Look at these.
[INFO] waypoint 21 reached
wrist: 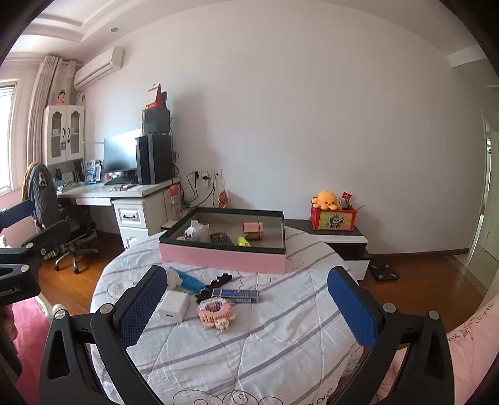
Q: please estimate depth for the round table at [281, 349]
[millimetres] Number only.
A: 205
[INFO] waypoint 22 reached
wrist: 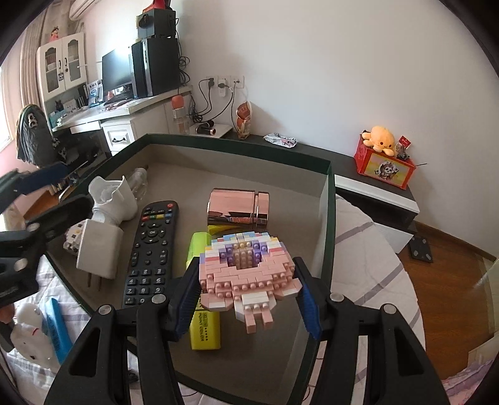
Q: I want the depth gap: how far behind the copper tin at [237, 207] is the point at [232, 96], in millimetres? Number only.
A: 861
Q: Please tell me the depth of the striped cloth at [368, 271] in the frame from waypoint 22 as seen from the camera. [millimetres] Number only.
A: 159
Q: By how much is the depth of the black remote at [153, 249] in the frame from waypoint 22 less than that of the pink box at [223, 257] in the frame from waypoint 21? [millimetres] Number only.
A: 227
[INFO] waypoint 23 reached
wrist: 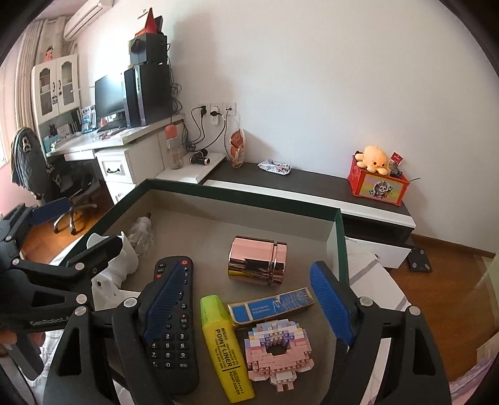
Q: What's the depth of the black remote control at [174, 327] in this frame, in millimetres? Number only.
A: 137
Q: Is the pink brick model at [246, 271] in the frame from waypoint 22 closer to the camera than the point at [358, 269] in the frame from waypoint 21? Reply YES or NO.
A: YES
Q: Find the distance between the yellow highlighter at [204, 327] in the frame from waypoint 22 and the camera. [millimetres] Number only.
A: 116
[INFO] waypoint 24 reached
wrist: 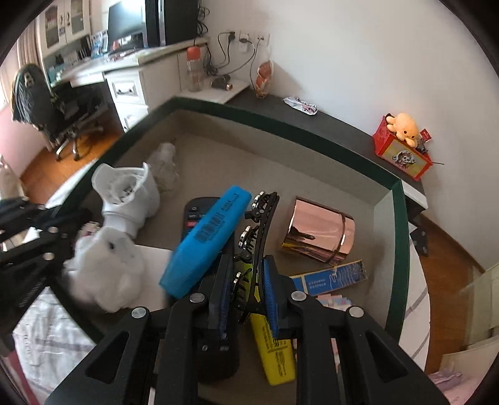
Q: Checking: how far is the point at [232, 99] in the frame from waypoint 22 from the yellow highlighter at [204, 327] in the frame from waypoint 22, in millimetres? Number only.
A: 1210
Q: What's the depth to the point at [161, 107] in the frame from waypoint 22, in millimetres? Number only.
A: 879
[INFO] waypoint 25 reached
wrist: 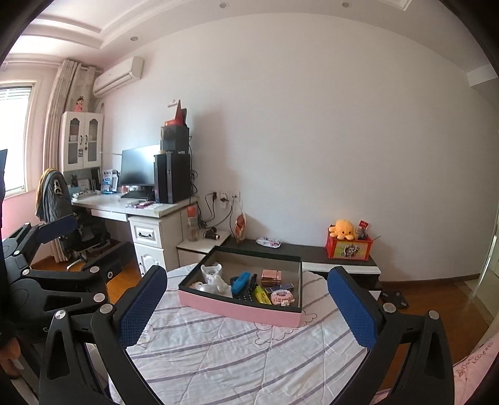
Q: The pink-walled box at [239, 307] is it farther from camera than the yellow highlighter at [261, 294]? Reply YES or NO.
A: NO
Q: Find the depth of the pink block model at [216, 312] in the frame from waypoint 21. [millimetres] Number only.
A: 251
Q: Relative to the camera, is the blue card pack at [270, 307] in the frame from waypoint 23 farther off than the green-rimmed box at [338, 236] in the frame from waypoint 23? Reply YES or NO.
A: NO
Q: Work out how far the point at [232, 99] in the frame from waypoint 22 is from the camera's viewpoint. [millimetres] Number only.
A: 1038
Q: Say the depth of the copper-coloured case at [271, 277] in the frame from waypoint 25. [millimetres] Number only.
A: 476
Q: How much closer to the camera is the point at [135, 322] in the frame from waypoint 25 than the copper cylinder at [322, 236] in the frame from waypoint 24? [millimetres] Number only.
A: 57
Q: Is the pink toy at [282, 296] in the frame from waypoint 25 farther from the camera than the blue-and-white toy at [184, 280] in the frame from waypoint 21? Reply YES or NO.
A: YES
